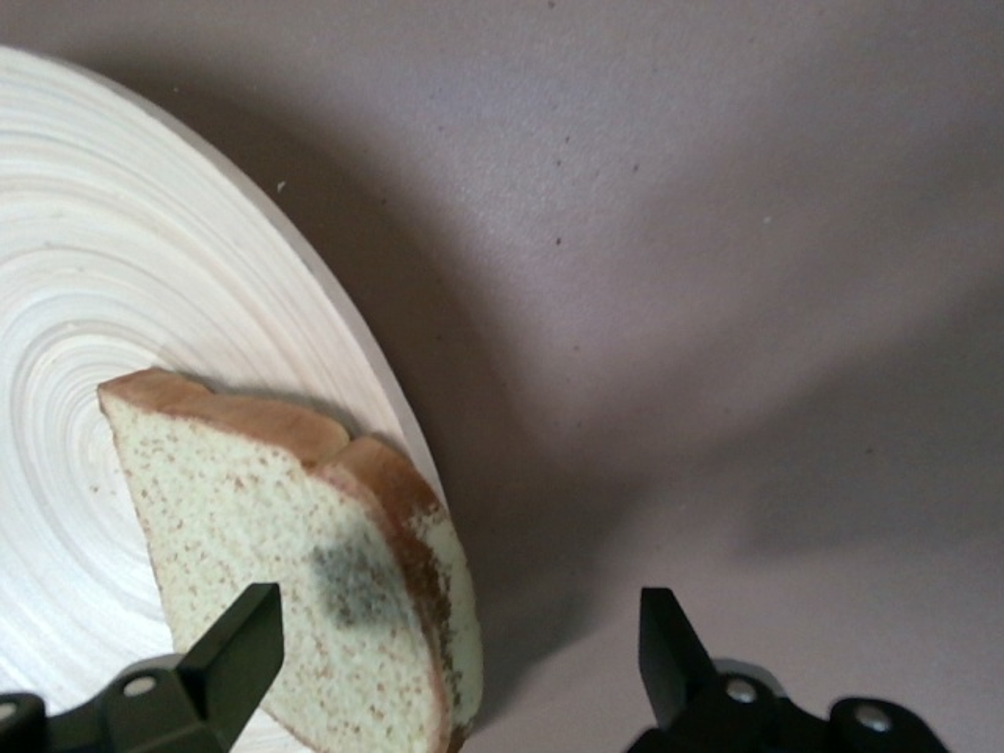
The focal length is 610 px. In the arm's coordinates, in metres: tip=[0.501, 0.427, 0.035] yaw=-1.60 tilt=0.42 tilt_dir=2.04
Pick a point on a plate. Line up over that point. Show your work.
Plate: pixel (110, 314)
Going straight down, the gripper lands at: (466, 600)
Error right in the image ≈ -0.136 m
Error up in the image ≈ 0.067 m
Image right, in the arm's axes = (cos(yaw), sin(yaw)) = (cos(-1.60), sin(-1.60)) = (-0.029, -1.000)
Image up, in the arm's axes = (-sin(yaw), cos(yaw)) = (1.000, -0.029)
Move = error right × image right + error up × image up = -0.136 × (-0.029, -1.000) + 0.067 × (1.000, -0.029) = (0.071, 0.134) m
Target = tip + move = (0.501, 0.427) + (0.071, 0.134) = (0.572, 0.561) m
Distance to move = √(0.071² + 0.134²) = 0.152 m
Lined up before the move (within 0.02 m)? 0.152 ≥ 0.02, so no
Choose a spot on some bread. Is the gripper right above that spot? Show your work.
Bread: pixel (300, 549)
Going straight down, the gripper lands at: (466, 600)
Error right in the image ≈ -0.037 m
Error up in the image ≈ 0.020 m
Image right, in the arm's axes = (cos(yaw), sin(yaw)) = (cos(-1.60), sin(-1.60)) = (-0.029, -1.000)
Image up, in the arm's axes = (-sin(yaw), cos(yaw)) = (1.000, -0.029)
Move = error right × image right + error up × image up = -0.037 × (-0.029, -1.000) + 0.020 × (1.000, -0.029) = (0.021, 0.036) m
Target = tip + move = (0.501, 0.427) + (0.021, 0.036) = (0.522, 0.463) m
Distance to move = √(0.021² + 0.036²) = 0.042 m
Lined up (within 0.02 m)? 0.042 ≥ 0.02, so no
